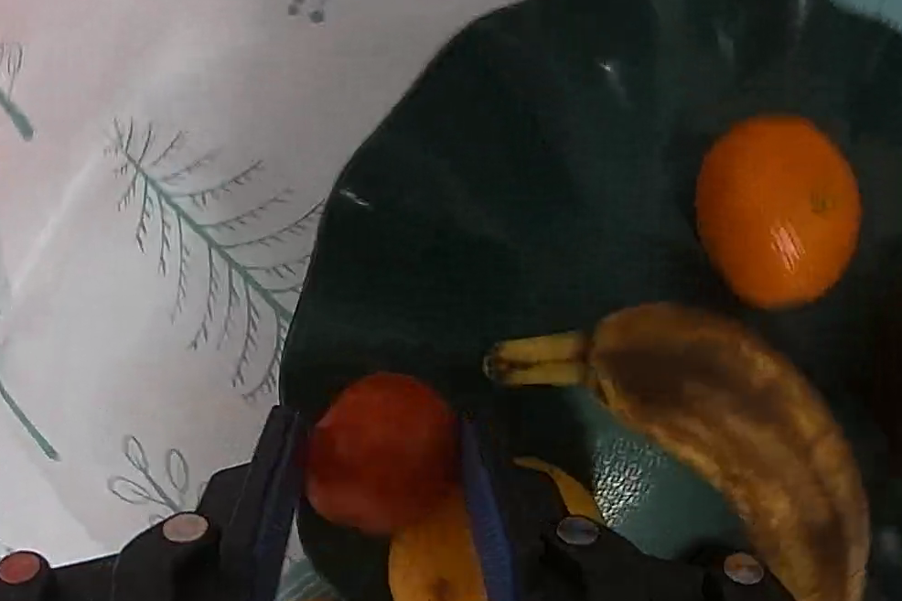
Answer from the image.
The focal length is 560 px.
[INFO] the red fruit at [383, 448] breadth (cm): 3.1
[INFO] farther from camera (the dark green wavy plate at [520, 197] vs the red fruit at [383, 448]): dark green wavy plate
